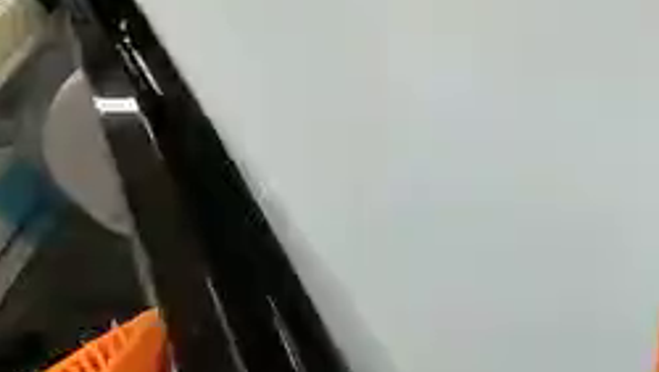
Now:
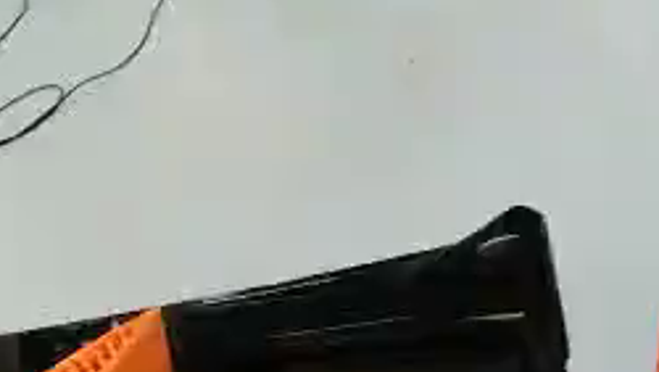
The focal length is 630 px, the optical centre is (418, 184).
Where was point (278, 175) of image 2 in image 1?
[512, 39]
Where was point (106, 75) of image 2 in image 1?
out of view
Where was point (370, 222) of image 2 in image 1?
[596, 100]
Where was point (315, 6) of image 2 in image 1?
out of view
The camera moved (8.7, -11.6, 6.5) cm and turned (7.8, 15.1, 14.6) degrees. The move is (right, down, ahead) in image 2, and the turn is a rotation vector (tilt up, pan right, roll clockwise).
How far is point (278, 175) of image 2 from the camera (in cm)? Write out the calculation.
In image 1: (512, 39)
Lens distortion: small
With the camera's turn undone = (512, 39) rotated by (-7.8, -15.1, -14.6) degrees = (318, 129)
Shift in y = 129 - 175 = -46 px
Pixels from centre = 129 - 184 = -55 px
Depth = (focal length * move down - pixels from centre * move ahead) / shift = (630 * (-11.6) - (-55) * 6.5) / (-46) = (-7308 - (-357.5)) / (-46) = -6950.5 / (-46) = 151.1 cm
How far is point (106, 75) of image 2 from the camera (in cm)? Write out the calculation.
In image 1: out of view, so can't triangulate
Estimated depth ~ 210.2 cm
